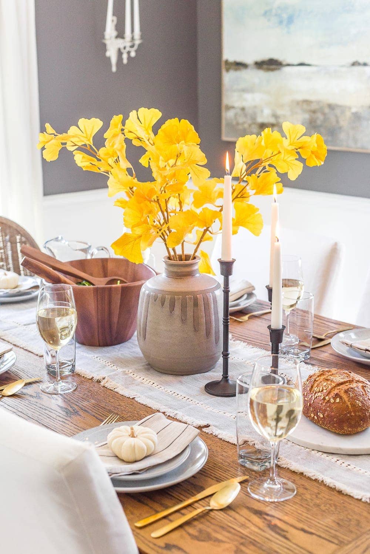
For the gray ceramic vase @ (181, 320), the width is 0.6 feet.
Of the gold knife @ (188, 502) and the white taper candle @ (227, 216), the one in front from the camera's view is the gold knife.
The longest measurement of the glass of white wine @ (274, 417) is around 0.7 feet.
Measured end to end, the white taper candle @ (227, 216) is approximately 0.6 feet.
